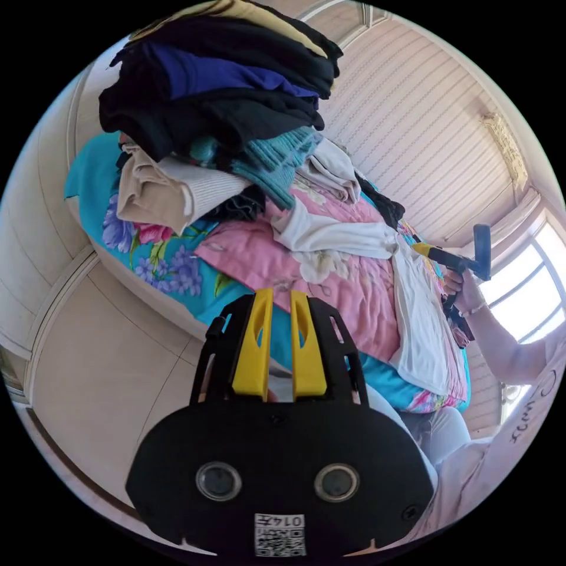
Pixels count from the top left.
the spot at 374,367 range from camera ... 25.9cm
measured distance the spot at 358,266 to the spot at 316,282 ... 13.8cm
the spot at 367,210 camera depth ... 61.0cm
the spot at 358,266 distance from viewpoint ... 32.1cm
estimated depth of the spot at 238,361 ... 7.0cm
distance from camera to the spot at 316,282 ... 23.9cm
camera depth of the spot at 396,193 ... 146.1cm
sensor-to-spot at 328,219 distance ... 33.1cm
